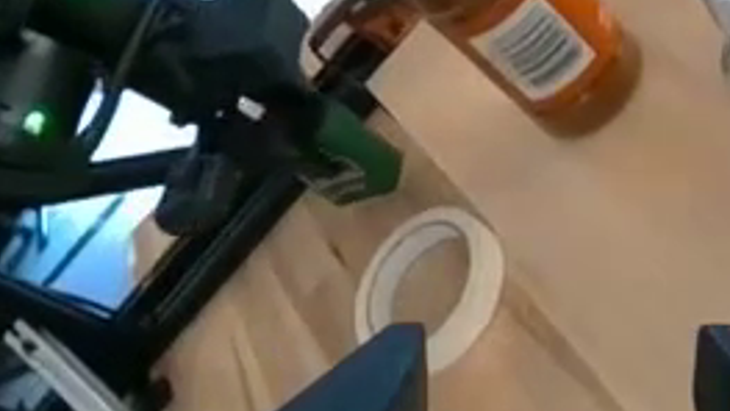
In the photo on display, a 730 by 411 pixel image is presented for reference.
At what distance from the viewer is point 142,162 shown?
2.165 ft

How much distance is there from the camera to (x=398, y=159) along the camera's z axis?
0.608 metres

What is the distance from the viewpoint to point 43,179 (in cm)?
46.8

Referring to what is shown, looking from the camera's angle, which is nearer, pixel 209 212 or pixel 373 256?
pixel 209 212

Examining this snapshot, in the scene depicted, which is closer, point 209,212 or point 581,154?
point 581,154

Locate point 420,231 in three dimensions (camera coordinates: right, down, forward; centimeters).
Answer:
(3.6, 1.6, 56.7)

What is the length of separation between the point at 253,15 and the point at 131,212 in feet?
1.522

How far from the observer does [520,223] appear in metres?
0.297

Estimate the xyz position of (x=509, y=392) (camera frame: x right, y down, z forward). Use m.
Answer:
(0.075, 0.096, 0.460)

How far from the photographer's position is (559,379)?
1.451 feet

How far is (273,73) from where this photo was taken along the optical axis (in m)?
0.506

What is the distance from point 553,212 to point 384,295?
283 millimetres

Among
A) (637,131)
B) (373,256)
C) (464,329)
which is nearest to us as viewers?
(637,131)

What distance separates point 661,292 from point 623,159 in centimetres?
5.3

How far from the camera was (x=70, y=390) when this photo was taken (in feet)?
2.213

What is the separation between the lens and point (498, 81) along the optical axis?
0.286m

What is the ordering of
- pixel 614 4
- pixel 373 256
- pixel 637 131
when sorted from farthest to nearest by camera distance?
pixel 373 256
pixel 614 4
pixel 637 131

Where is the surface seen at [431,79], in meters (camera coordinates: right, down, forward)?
(0.029, -0.053, 0.380)

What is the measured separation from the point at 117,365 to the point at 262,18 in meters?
0.354

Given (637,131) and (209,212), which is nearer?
(637,131)

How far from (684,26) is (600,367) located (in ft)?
0.392

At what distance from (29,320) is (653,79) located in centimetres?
54.4

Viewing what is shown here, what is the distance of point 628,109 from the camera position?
28.6 centimetres
